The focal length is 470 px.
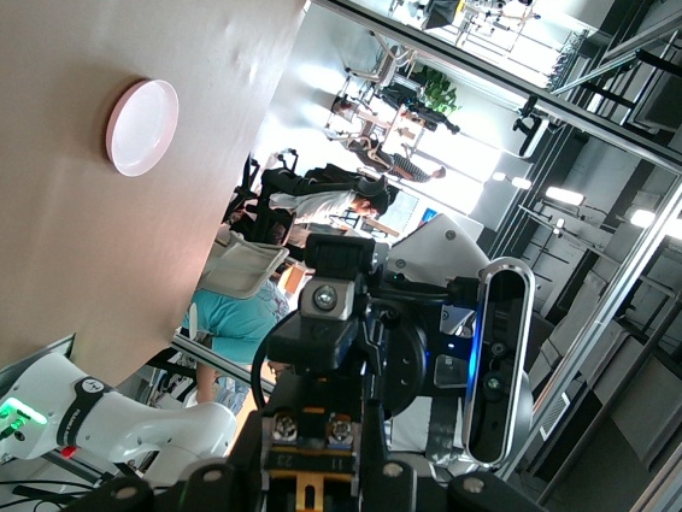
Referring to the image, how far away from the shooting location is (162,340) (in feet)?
4.970

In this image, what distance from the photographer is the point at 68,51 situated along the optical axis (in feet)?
2.075

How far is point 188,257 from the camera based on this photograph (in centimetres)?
140.4

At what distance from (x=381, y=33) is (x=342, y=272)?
1.307m

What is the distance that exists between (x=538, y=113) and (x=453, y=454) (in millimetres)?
1239

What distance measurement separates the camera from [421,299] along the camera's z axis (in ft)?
0.871

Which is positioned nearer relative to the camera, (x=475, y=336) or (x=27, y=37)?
(x=475, y=336)

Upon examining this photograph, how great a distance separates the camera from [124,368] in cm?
131.8

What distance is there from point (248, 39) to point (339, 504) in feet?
3.832

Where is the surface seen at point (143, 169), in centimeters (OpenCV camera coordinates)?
(-38.8, -17.1, 92.0)

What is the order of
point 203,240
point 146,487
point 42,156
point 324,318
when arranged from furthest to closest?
point 203,240 > point 42,156 > point 324,318 > point 146,487

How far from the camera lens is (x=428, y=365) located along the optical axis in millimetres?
278

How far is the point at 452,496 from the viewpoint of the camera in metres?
0.106

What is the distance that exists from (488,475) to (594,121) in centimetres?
136.5

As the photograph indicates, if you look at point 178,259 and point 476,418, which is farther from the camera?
point 178,259

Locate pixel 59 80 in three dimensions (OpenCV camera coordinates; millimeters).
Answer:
(-387, -242, 641)

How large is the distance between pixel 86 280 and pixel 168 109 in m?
0.377

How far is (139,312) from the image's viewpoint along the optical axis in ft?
4.090

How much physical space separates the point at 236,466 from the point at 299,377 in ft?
0.158

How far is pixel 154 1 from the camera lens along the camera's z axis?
75.0 cm

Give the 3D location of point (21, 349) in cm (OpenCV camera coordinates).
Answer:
(-57.4, 16.9, 83.5)

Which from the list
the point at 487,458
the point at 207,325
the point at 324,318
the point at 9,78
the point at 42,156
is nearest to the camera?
the point at 324,318

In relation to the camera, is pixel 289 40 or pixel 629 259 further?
pixel 289 40
